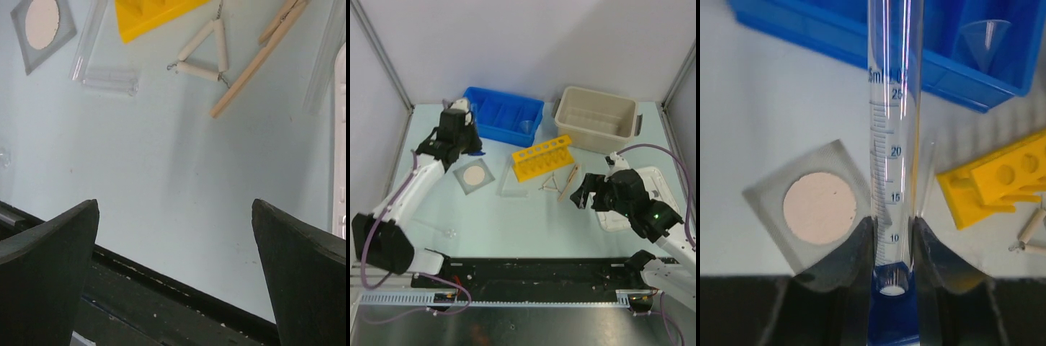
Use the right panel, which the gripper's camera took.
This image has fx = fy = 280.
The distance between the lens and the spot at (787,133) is 13.5 inches.
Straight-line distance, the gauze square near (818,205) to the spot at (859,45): 7.3 inches.
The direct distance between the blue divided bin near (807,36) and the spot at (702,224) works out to 9.4 inches.
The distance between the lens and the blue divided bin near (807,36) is 12.5 inches.
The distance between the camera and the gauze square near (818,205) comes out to 13.4 inches.
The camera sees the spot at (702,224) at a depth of 12.8 inches.
